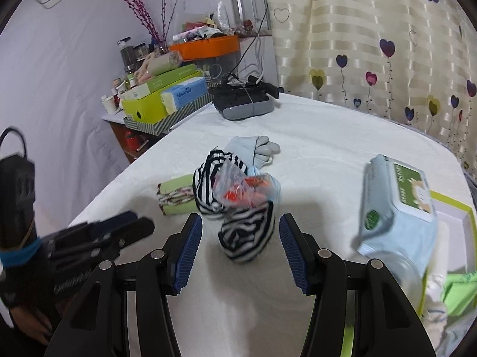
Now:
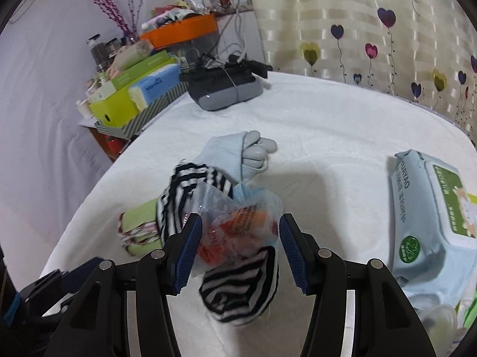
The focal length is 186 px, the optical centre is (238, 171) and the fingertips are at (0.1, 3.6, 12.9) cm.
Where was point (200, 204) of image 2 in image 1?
[226, 173]
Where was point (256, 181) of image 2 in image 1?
[263, 170]
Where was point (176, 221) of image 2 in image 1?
[210, 182]
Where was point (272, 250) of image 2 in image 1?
[272, 204]
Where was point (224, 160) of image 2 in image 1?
[242, 152]
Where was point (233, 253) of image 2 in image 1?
[247, 201]
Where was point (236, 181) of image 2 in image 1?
[250, 166]
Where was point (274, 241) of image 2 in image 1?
[273, 199]
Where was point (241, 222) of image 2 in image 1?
[253, 181]
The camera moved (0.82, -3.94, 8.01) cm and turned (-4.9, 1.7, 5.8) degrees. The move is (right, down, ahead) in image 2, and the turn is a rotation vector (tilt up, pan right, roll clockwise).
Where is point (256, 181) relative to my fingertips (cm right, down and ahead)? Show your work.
Same point in image 1: (263, 170)
Lens distortion: small
Without the rotation = (263, 170) rotated by (4.9, -1.7, -5.8) degrees = (256, 152)
Parallax in y = 152 - 181 = -29 px
Pixels from centre = 152 - 171 = -19 px
Depth = (focal length * move down - pixels from centre * move ahead) / parallax = (186 * (-3.94) - (-19) * 8.01) / (-29) = (-732.84 - (-152.19)) / (-29) = -580.65 / (-29) = 20.0 cm
Right of the camera = (x - centre x) * depth / focal length = (256 - 238) * 20.0 / 186 = 1.9 cm
Down from the camera = (y - centre y) * depth / focal length = (181 - 171) * 20.0 / 186 = 1.1 cm
Offset = (right, down, depth) - fingertips = (1.9, 1.1, 20.0) - (0.1, 3.6, 12.9) = (1.8, -2.5, 7.1) cm
Would closing now pinch that exact spot? no
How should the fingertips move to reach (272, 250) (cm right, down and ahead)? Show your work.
Same point in image 1: (272, 204)
Lens distortion: too large to triangulate
Depth by eye ≈ 11.6 cm
Right of the camera ≈ 2.3 cm
Down from the camera ≈ 5.3 cm
Offset = (right, down, depth) - fingertips = (2.3, 5.3, 11.6) - (0.1, 3.6, 12.9) = (2.2, 1.7, -1.3) cm
Would closing now pinch that exact spot? maybe
